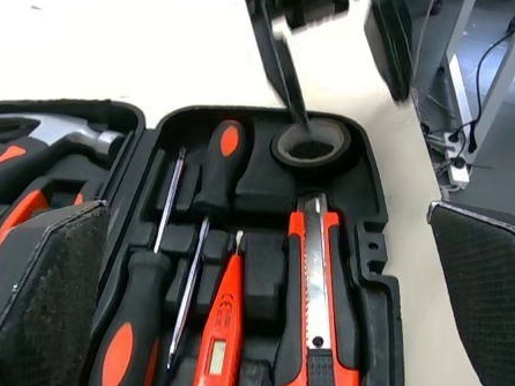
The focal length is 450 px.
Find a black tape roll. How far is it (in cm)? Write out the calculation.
Pixel: (337, 151)
Edges: (273, 143), (349, 143)
Size in the image = 349 - 273 = 76 px
Real size ≈ 4.9 cm
Distance = focal length * real size / size in the image = 450 * 4.9 / 76 = 29.0 cm
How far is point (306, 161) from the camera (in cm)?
28.3
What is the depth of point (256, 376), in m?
0.195
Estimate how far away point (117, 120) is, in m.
0.331
